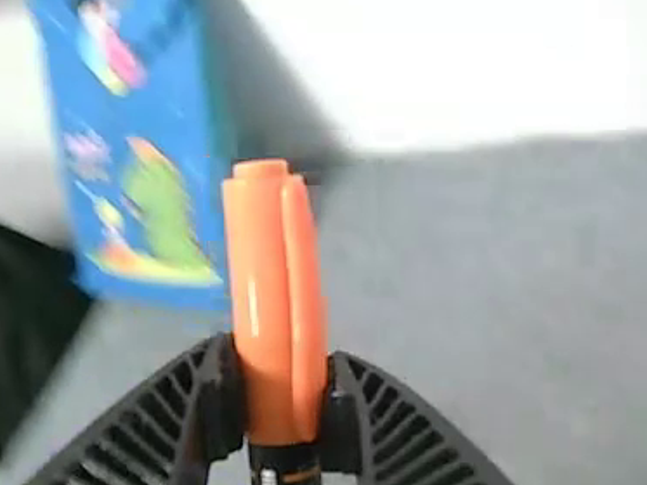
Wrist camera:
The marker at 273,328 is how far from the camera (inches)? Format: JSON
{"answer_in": 5.0}

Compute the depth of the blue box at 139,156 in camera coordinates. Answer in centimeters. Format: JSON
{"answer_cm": 66.7}

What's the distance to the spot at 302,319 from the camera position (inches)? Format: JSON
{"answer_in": 5.0}

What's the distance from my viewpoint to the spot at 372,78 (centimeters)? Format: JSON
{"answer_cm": 59.1}

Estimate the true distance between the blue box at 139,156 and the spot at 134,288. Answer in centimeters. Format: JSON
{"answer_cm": 13.4}

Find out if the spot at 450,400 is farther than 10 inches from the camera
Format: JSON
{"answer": true}

